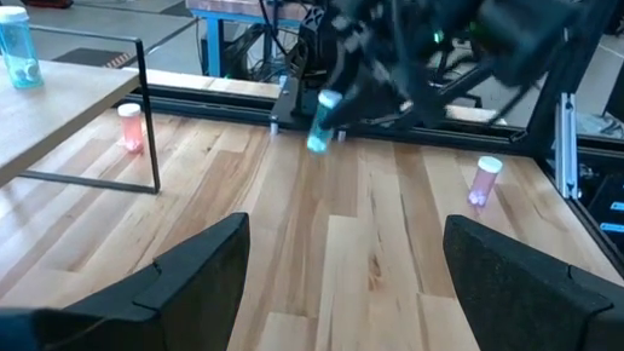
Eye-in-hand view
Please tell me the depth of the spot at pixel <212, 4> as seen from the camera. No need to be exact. 151 centimetres
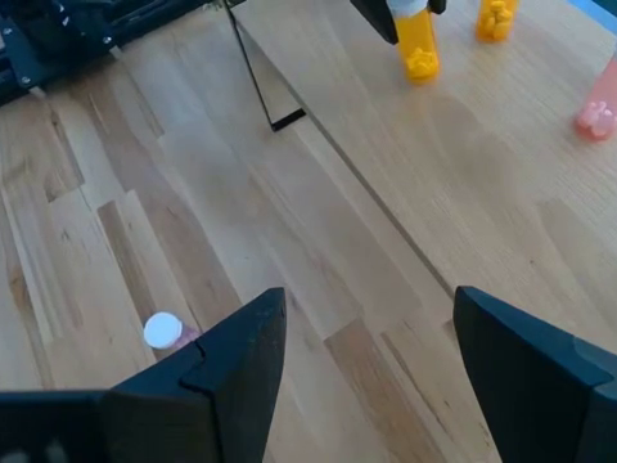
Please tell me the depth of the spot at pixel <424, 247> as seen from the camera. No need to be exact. 22 centimetres
